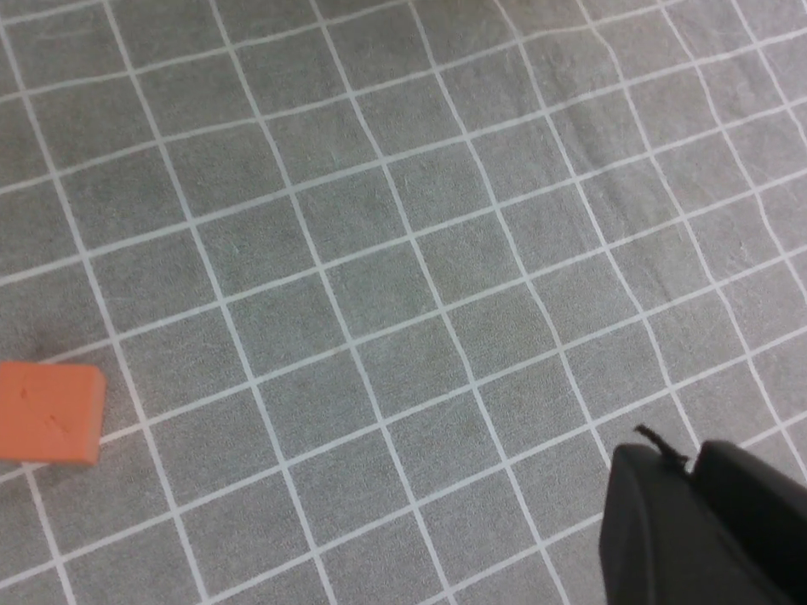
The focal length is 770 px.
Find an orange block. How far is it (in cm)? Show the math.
Pixel: (51, 395)
Endpoints: (44, 461), (49, 365)
Apparent size = √((49 - 44)² + (461 - 365)²) = 96 px
True size ≈ 3.6 cm
Distance = focal length · true size / apparent size = 770 · 3.6 / 96 = 28.9 cm
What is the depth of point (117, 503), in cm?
32.0
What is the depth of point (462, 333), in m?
0.372
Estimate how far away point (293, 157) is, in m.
0.374
